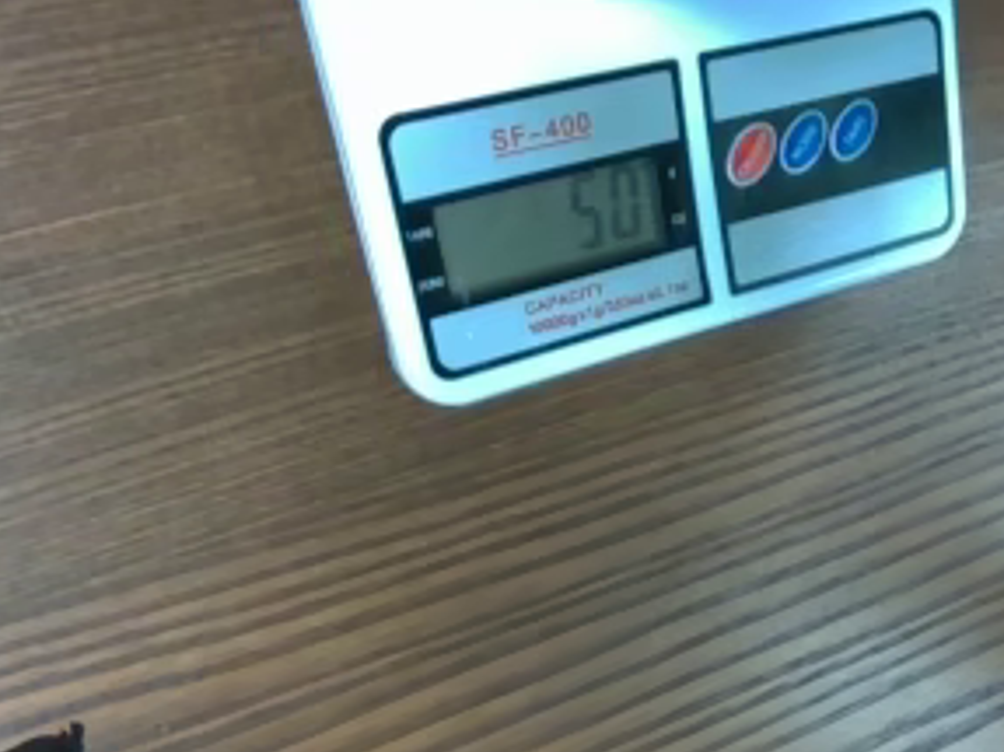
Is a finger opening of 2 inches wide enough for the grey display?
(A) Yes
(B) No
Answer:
(A)
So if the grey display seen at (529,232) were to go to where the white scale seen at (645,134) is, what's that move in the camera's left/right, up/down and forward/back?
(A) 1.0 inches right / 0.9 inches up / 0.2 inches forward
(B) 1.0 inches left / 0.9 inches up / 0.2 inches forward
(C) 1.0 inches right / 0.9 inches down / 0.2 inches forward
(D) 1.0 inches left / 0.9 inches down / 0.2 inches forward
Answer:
(A)
